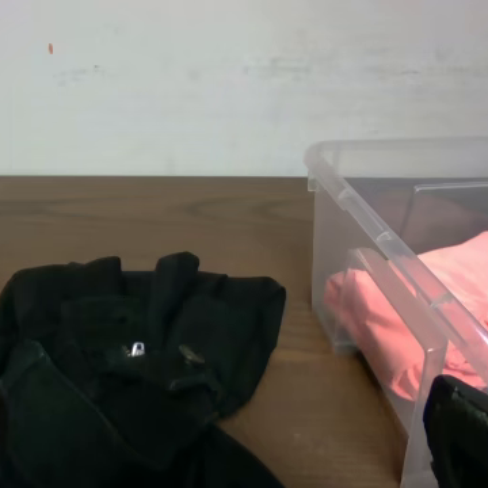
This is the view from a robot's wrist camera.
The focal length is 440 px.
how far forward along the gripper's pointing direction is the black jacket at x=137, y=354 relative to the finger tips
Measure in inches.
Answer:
Roughly 4.8 in
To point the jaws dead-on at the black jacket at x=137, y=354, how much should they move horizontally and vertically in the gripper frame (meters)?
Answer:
Left by 0.039 m, down by 0.090 m
